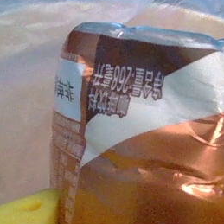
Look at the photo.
Q: How far is pixel (29,153) located from the brown-labelled bottle at (155,170)?
A. 18.2 centimetres
B. 28.7 centimetres
A: A.
Q: Would you say the brown-labelled bottle at (155,170) sits under 6 centimetres away from the camera?
A. No
B. Yes
A: A.
Q: Measure pixel (205,135) to pixel (154,158), straight line. I need it in cm.
A: 1.2 centimetres
Q: Which has the larger depth value, pixel (201,8) or pixel (169,42)?
A. pixel (201,8)
B. pixel (169,42)
A: A.
Q: pixel (205,135) further from lens than pixel (29,153)
A. Yes
B. No
A: B.
Q: How far does the camera sit from pixel (218,61)?
A. 7.2 centimetres
B. 13.0 centimetres
C. 42.3 centimetres
D. 23.4 centimetres
A: A.
